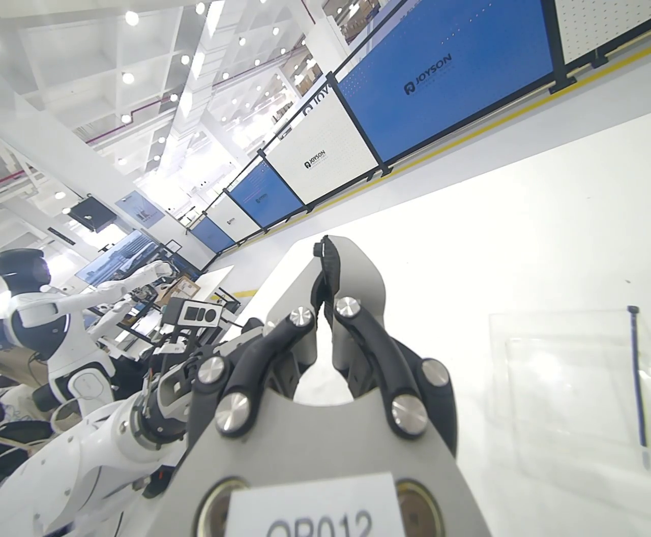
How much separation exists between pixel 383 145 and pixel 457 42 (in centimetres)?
81.1

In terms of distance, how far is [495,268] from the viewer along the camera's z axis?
1.021 ft

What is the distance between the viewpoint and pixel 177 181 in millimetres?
4930

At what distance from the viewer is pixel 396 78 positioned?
168.4 centimetres

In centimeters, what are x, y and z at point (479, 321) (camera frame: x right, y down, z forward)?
(16.9, 8.5, 27.7)

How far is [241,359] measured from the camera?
69mm

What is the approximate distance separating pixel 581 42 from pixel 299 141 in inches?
83.75

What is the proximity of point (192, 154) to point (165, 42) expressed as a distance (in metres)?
1.966

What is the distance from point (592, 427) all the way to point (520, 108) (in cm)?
221.7

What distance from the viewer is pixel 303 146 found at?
2428 mm

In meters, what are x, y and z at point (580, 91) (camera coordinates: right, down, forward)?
(1.567, -1.049, 1.481)

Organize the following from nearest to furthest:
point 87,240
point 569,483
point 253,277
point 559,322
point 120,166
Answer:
point 569,483 < point 559,322 < point 253,277 < point 87,240 < point 120,166

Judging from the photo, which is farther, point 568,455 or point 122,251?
point 122,251

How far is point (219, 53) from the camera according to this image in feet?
13.056

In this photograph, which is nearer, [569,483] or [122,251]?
[569,483]

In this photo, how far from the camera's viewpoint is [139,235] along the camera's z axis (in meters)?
3.641

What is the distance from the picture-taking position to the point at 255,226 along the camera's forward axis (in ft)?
13.048

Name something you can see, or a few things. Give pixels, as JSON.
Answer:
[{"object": "clear plastic sheet", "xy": [550, 377]}, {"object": "spare black zip tie", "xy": [635, 377]}]
